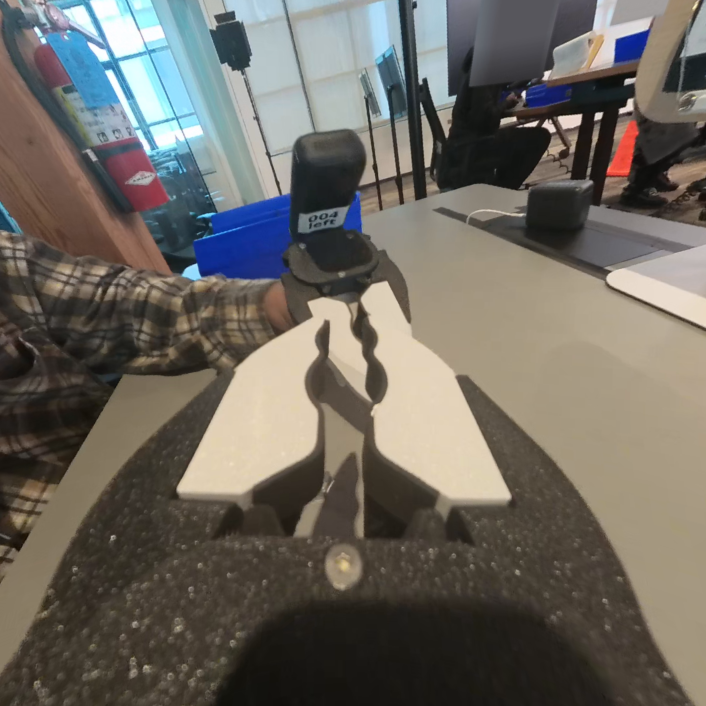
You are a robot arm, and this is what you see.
Give me the depth of the spot at column 330, row 431. Use a full sentence.
Answer: The z-distance from the camera to the spot at column 330, row 431 is 27.0 centimetres.
Give me the depth of the spot at column 550, row 619. Use a full sentence.
Answer: The z-distance from the camera to the spot at column 550, row 619 is 4.6 centimetres.
Give me the depth of the spot at column 408, row 396. Use a full sentence.
Answer: The z-distance from the camera to the spot at column 408, row 396 is 8.8 centimetres.
Give me the depth of the spot at column 455, row 143. Use a full sentence.
Answer: The z-distance from the camera to the spot at column 455, row 143 is 212.7 centimetres.
